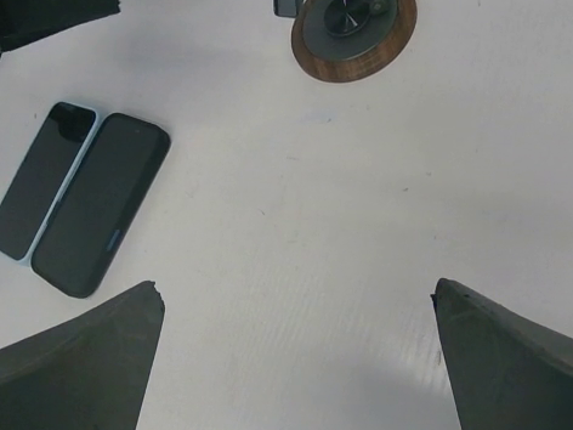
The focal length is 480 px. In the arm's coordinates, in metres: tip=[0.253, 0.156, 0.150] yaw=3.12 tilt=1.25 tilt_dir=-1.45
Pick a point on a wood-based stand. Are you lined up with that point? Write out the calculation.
Wood-based stand: pixel (352, 23)
Going straight down, the gripper lands at: (393, 340)
Error right in the picture ≈ -0.011 m
Error up in the picture ≈ 0.215 m
Picture right, in the arm's axes = (cos(yaw), sin(yaw)) = (cos(3.12), sin(3.12)) = (-1.000, 0.022)
Picture up, in the arm's axes = (-sin(yaw), cos(yaw)) = (-0.022, -1.000)
Move = error right × picture right + error up × picture up = -0.011 × (-1.000, 0.022) + 0.215 × (-0.022, -1.000) = (0.006, -0.215) m
Target = tip + move = (0.253, 0.156) + (0.006, -0.215) = (0.259, -0.059) m
Length of the move = √(0.006² + (-0.215)²) = 0.215 m
Lined up (within 0.02 m)? 0.215 ≥ 0.02, so no
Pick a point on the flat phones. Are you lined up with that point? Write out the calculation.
Flat phones: pixel (101, 221)
Going straight down, the gripper lands at: (393, 340)
Error right in the picture ≈ -0.223 m
Error up in the picture ≈ 0.102 m
Picture right, in the arm's axes = (cos(yaw), sin(yaw)) = (cos(3.12), sin(3.12)) = (-1.000, 0.022)
Picture up, in the arm's axes = (-sin(yaw), cos(yaw)) = (-0.022, -1.000)
Move = error right × picture right + error up × picture up = -0.223 × (-1.000, 0.022) + 0.102 × (-0.022, -1.000) = (0.221, -0.107) m
Target = tip + move = (0.253, 0.156) + (0.221, -0.107) = (0.474, 0.049) m
Length of the move = √(0.221² + (-0.107)²) = 0.246 m
Lined up (within 0.02 m)? 0.246 ≥ 0.02, so no
